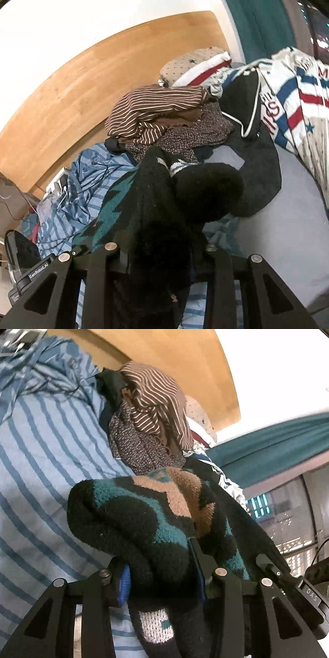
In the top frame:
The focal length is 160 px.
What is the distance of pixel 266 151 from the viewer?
366 mm

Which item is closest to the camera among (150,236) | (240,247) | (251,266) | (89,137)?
(251,266)

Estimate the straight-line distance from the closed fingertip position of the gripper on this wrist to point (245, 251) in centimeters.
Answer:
26.4

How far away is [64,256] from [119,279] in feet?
0.106

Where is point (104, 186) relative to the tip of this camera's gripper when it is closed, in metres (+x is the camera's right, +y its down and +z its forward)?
(-0.210, 0.034, 0.404)

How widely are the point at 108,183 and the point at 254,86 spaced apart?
0.599 metres

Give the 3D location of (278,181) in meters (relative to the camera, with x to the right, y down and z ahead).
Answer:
(0.293, 0.039, 0.319)

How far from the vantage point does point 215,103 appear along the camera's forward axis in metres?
0.513

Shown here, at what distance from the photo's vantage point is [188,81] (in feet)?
1.888

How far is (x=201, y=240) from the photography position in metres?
0.083

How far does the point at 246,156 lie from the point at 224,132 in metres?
0.104

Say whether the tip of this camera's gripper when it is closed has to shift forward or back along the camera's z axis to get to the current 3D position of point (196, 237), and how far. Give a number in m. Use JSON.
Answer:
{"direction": "back", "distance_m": 0.043}

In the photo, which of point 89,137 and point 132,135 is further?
point 89,137

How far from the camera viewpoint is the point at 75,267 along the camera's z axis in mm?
57

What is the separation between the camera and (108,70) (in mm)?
569

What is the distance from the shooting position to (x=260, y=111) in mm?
375

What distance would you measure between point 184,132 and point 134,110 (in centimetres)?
17.1

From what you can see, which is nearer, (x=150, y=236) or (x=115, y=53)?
(x=150, y=236)

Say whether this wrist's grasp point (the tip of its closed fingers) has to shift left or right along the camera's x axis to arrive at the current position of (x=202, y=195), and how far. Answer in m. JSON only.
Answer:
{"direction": "right", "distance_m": 0.028}

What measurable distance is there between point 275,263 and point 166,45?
2.969 ft

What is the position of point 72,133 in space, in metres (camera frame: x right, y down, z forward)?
(-0.424, -0.152, 0.630)

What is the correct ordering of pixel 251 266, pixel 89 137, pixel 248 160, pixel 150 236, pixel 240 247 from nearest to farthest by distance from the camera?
pixel 251 266 → pixel 150 236 → pixel 240 247 → pixel 248 160 → pixel 89 137

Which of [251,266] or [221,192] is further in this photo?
[221,192]

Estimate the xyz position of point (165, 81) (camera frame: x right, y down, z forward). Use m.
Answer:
(0.007, -0.372, 0.628)

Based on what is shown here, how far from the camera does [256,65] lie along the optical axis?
0.422 metres

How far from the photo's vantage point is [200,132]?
440 mm

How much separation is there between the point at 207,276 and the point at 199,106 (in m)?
0.514
